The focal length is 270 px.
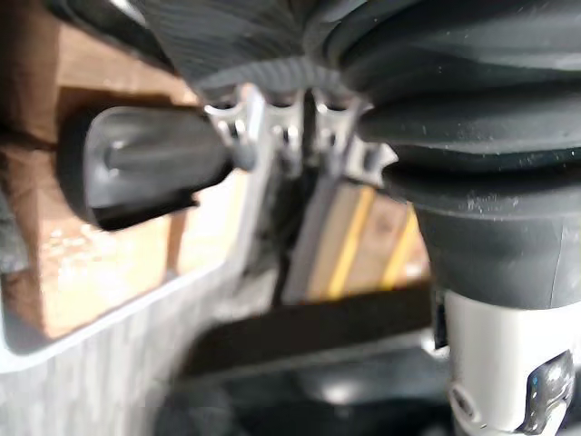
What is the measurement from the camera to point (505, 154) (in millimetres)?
54

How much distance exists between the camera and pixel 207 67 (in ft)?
0.289

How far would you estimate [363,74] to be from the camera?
0.205ft

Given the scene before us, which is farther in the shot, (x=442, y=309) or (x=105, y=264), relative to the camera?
(x=105, y=264)

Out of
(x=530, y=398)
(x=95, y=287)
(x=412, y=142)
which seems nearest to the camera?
(x=412, y=142)

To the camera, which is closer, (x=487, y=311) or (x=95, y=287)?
(x=487, y=311)

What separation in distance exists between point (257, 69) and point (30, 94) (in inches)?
11.27

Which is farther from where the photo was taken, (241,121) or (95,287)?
(95,287)

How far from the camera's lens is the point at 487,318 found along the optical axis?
7.5 cm

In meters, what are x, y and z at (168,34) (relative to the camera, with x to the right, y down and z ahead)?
(-0.036, -0.053, 0.076)

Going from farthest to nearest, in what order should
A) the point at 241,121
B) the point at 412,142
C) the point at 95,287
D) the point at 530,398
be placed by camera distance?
the point at 95,287 → the point at 241,121 → the point at 530,398 → the point at 412,142

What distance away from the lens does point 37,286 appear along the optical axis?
31.4 cm

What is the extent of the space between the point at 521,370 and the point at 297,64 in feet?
0.364

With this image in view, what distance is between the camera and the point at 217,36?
7.5 cm

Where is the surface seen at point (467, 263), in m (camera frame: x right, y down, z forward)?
(0.044, 0.010, 0.071)

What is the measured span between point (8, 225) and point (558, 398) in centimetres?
43.3

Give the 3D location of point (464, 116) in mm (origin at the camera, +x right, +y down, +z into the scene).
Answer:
(30, -19, 49)

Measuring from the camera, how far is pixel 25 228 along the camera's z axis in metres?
0.289

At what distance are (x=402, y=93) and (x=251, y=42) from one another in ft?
0.146

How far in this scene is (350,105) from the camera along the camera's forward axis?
0.122m

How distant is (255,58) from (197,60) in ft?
0.060

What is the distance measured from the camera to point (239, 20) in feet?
0.225
